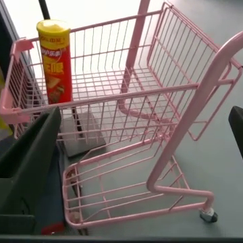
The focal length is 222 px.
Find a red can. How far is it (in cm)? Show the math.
Location: (55, 62)
Edge pixels: (42, 62), (70, 58)
Size in the image = √((70 - 42)² + (62 - 58)²) = 28 px
Physical size ≈ 6.2 cm
Depth = focal length × physical size / size in the image = 222 × 6.2 / 28 = 49.2 cm
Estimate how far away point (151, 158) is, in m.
1.152
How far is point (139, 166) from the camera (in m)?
1.141
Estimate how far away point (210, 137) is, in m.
1.284
